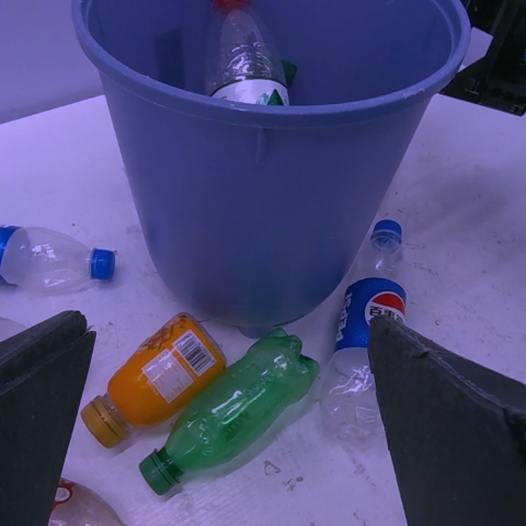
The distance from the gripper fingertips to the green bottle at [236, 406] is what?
237 millimeters
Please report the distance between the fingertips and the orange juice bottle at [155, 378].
240 millimeters
